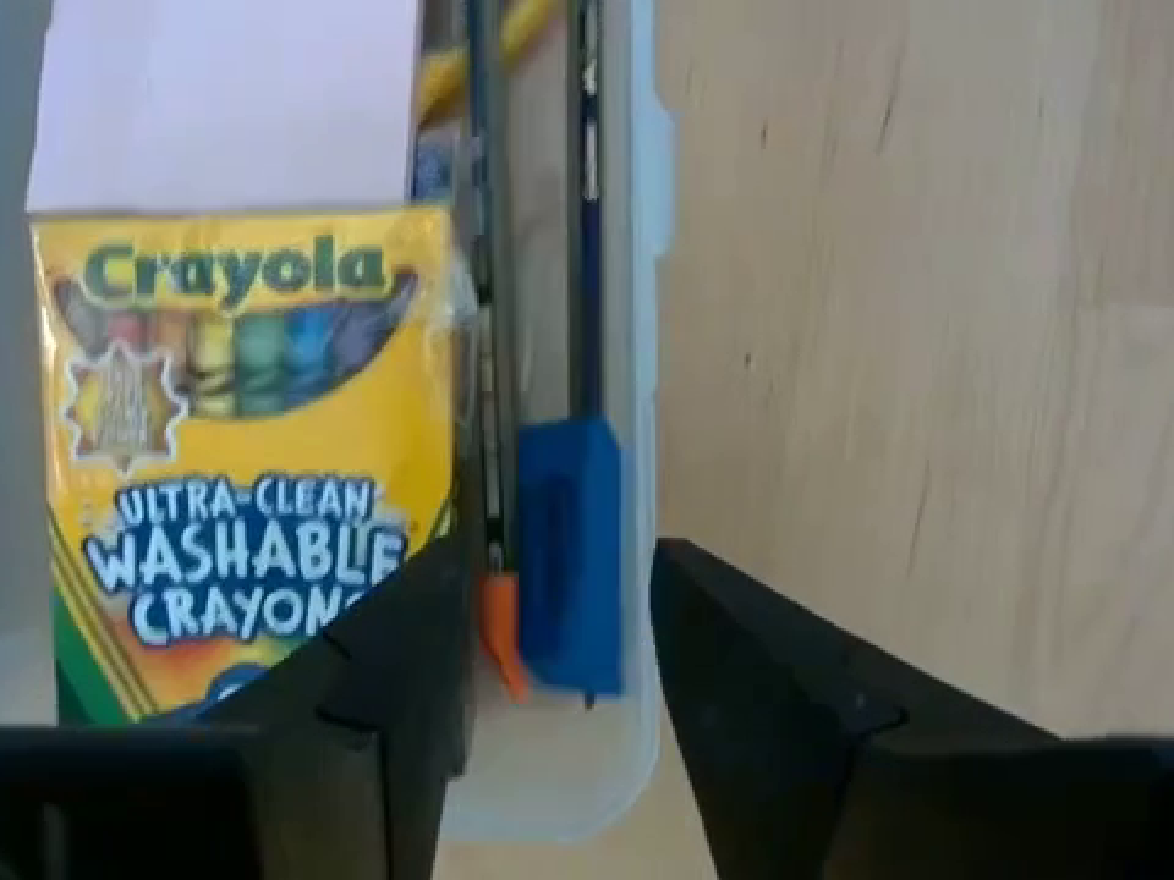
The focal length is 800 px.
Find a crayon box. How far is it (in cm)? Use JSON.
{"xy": [240, 441], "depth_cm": 13.3}
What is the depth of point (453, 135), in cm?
16.4
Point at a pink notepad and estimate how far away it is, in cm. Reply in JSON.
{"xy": [226, 99], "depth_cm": 15.4}
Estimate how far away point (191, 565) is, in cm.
13.4
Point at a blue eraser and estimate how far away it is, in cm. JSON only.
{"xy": [571, 561], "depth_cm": 14.4}
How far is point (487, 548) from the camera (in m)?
0.155
